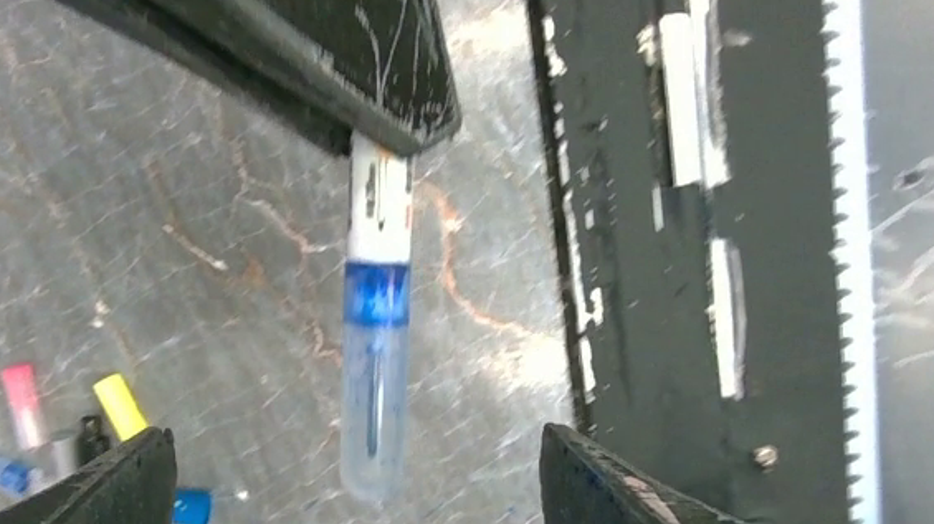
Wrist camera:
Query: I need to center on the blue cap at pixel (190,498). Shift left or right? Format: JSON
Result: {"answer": "left"}
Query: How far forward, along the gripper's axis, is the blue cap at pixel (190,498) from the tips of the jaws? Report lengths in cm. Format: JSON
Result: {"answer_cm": 8.1}
